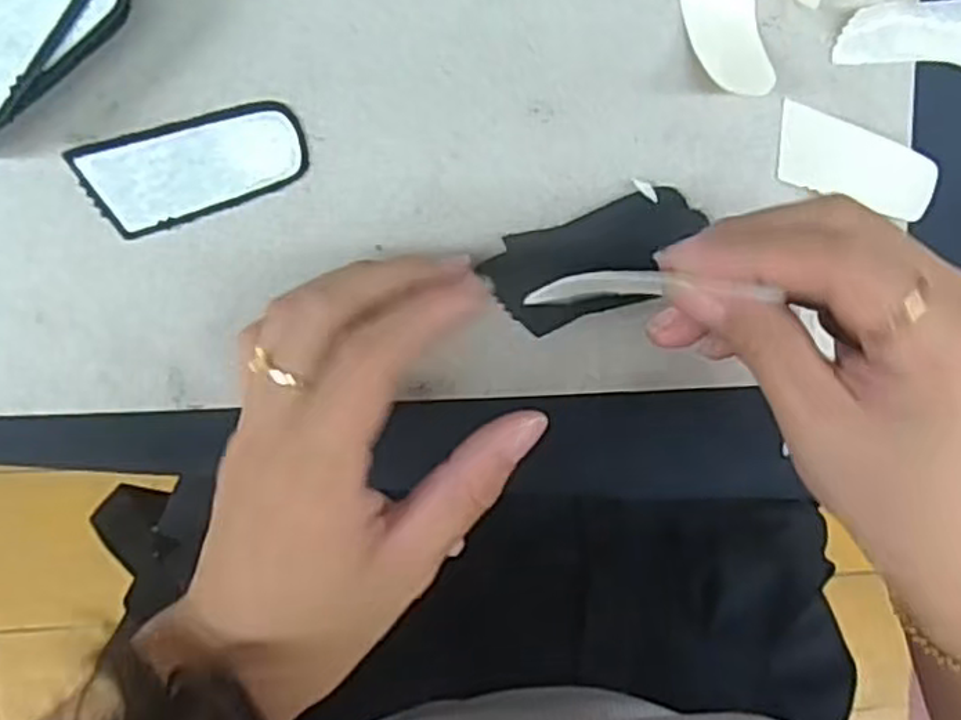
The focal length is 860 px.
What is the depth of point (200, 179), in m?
0.285
